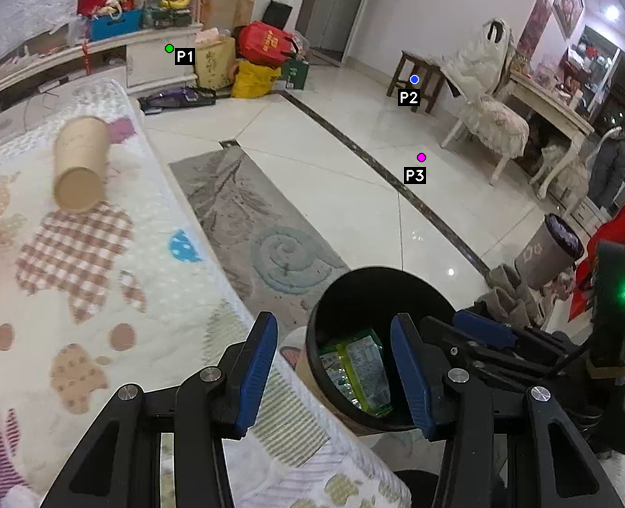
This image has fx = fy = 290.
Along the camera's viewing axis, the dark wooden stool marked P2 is 2.32 meters out.
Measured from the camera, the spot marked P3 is 1.65 meters away.
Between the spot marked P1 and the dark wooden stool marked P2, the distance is 2.20 meters.
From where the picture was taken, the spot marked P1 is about 1.20 meters away.
